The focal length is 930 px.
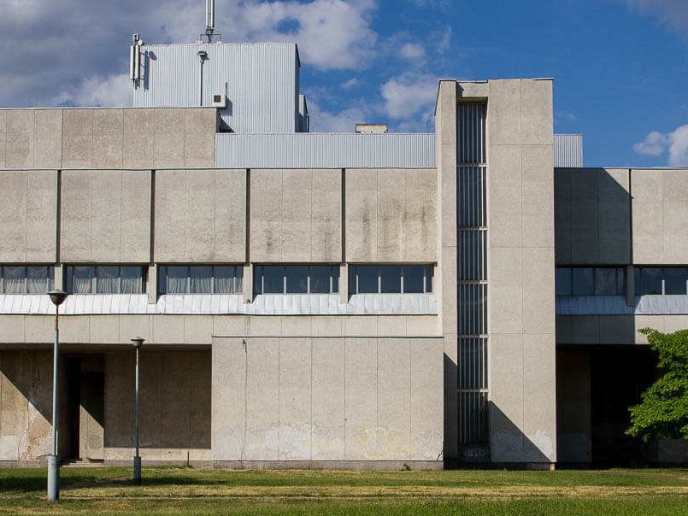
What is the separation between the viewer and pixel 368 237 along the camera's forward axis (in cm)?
4666

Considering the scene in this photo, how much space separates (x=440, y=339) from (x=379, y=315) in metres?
5.26

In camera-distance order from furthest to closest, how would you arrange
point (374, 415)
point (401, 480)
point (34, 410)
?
point (34, 410) > point (374, 415) > point (401, 480)

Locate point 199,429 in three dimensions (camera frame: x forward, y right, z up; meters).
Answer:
(48.63, -7.49, -8.89)

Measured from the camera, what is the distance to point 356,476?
35130mm

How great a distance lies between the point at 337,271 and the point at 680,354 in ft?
55.5

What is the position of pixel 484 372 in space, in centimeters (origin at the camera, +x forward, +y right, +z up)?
(4425, 667, -547)

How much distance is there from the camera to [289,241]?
46.8 m

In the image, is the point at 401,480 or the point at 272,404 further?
the point at 272,404

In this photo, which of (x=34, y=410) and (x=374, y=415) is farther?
(x=34, y=410)

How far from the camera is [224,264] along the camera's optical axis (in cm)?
4743

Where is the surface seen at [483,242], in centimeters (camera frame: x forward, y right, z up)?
(4483, 672, 76)

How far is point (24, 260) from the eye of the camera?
47.5 meters

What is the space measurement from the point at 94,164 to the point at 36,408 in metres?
13.1

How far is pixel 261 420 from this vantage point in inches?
1645

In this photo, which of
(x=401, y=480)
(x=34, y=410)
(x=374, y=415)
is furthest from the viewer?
(x=34, y=410)

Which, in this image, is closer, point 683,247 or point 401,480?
point 401,480

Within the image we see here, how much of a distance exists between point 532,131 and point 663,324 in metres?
11.9

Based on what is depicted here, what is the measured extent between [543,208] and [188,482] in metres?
22.1

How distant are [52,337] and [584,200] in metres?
27.5

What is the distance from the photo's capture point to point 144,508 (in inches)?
862

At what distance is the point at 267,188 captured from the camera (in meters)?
47.0

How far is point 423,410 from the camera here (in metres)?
41.3
